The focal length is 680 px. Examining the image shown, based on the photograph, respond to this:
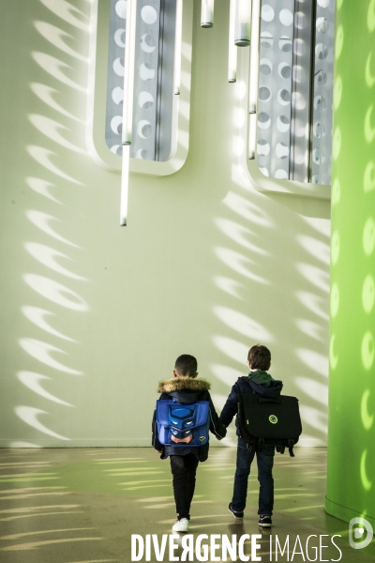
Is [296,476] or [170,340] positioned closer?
[296,476]

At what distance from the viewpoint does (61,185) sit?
8.09 metres

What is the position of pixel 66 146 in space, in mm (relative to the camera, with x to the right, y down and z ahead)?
(-1454, -1611, 8148)

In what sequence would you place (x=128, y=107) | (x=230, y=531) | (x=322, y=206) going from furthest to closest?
(x=322, y=206), (x=128, y=107), (x=230, y=531)

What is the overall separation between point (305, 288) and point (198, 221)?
1.76 metres

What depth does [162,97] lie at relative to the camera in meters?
8.89

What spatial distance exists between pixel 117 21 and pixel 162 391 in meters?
6.01

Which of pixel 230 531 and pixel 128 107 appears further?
pixel 128 107

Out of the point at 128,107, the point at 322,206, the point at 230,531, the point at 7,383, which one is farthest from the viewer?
the point at 322,206

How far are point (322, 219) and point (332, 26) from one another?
287 cm

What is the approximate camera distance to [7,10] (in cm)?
796

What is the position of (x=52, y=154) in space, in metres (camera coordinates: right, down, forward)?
(-1.61, -1.51, 8.08)

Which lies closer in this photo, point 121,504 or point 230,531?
point 230,531

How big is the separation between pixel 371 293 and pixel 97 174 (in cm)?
471

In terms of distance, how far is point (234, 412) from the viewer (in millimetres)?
4363

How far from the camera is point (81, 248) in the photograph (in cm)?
812

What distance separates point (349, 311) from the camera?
4.67m

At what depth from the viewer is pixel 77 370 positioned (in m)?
8.01

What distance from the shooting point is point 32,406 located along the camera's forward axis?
7.79 meters

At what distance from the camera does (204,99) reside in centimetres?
885

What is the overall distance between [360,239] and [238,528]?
2027mm

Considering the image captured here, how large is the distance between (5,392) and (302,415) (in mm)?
3869

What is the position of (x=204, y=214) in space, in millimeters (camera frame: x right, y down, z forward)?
(223, -863, 8766)
